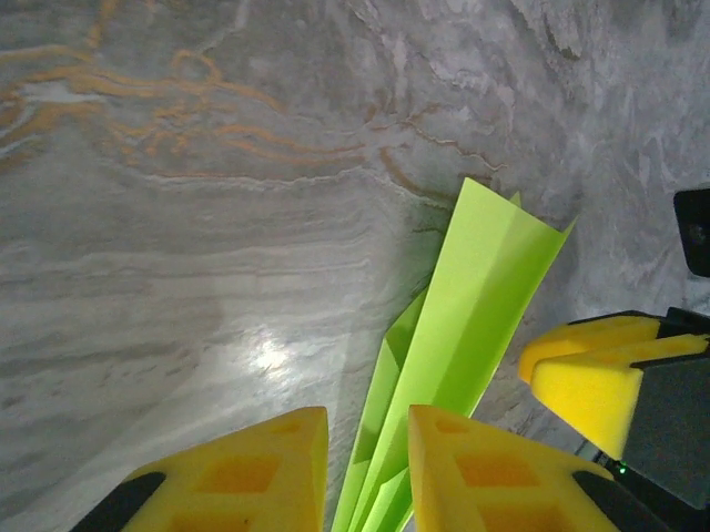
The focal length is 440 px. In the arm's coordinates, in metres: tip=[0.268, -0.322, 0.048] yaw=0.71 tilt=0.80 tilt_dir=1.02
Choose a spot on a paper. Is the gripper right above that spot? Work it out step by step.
Paper: pixel (442, 351)
Going straight down, the gripper lands at: (280, 378)
Offset right in the picture ≈ 0.069 m
Offset up in the picture ≈ -0.013 m (measured in the arm's xy plane; from this camera angle, the point appears above the landing spot)
Picture right, in the arm's axes = (cos(yaw), sin(yaw)) = (cos(0.71), sin(0.71)) = (0.758, 0.652)
Picture up, in the arm's axes = (-sin(yaw), cos(yaw)) = (-0.652, 0.758)
Move = offset right * picture right + offset up * picture up = 0.069 * (0.758, 0.652) + (-0.013) * (-0.652, 0.758) = (0.061, 0.035) m
New position = tip + move = (0.268, -0.322) + (0.061, 0.035) = (0.329, -0.287) m
Distance to move = sqrt(0.061^2 + 0.035^2) = 0.070 m
Lined up (within 0.02 m)? 0.070 >= 0.02, so no
